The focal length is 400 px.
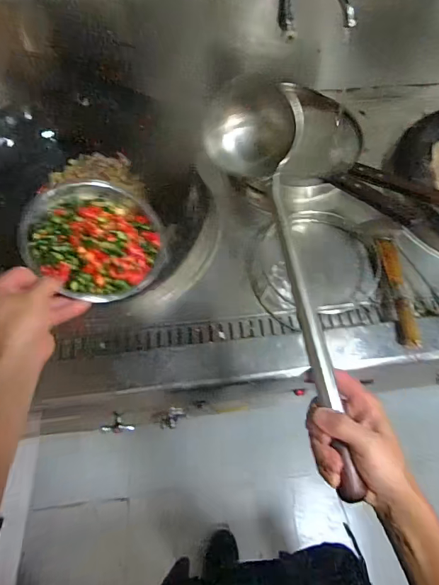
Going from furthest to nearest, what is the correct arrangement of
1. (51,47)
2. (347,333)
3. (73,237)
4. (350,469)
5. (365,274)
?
(51,47) > (365,274) > (347,333) > (73,237) > (350,469)

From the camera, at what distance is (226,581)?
0.610 meters

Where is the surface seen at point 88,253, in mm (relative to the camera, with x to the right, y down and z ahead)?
(-144, -47, 459)

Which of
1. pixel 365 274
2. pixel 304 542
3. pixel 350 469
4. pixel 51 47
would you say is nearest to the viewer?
pixel 350 469

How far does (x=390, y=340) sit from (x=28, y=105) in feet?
3.362

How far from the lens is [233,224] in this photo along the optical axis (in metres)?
0.839

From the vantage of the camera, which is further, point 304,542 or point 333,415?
point 304,542

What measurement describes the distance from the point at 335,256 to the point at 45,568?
1.066 meters

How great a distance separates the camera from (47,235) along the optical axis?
0.463 m

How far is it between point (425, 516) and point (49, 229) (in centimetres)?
47.8

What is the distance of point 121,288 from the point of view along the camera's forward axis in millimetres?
480

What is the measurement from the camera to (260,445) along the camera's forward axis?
124.6cm

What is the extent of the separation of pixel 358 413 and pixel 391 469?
0.173 feet

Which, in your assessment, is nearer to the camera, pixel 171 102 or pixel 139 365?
pixel 139 365

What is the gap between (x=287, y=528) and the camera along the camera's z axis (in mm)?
1158

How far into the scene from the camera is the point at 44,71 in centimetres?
100.3

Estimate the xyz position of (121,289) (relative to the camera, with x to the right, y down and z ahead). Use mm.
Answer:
(-112, -8, 481)

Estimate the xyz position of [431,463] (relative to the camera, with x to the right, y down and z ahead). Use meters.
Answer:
(0.671, 0.527, 1.252)

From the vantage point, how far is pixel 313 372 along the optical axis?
0.407m

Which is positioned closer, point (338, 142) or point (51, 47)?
point (338, 142)

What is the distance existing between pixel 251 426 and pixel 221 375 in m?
0.631

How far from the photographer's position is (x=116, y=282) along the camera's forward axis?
47.7 cm

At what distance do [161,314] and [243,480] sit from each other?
0.737 meters
